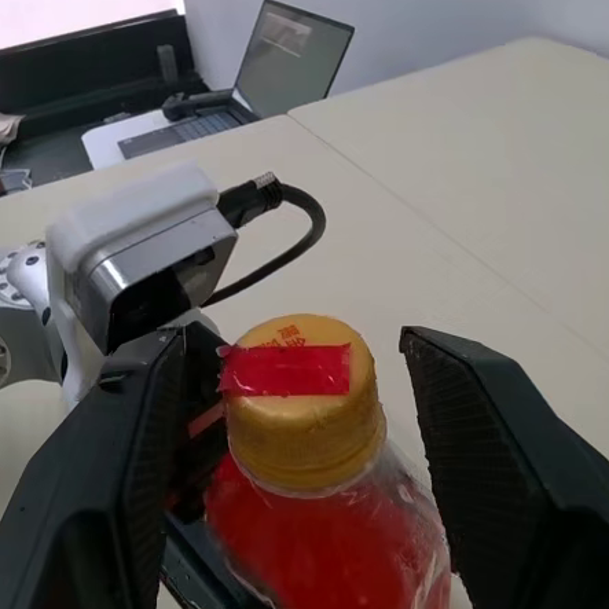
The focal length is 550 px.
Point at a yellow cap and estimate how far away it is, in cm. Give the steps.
Position in the image: (304, 443)
Edge pixels: (226, 413), (376, 392)
Apparent span = √((376 − 226)² + (413 − 392)²) = 151 px
True span ≈ 2.6 cm
Distance = focal length × true span / apparent span = 550 × 2.6 / 151 = 9.5 cm
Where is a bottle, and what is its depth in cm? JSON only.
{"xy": [319, 518], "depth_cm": 10.7}
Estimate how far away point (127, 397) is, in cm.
7.6
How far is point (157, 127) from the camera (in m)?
1.04
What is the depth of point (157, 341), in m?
0.10
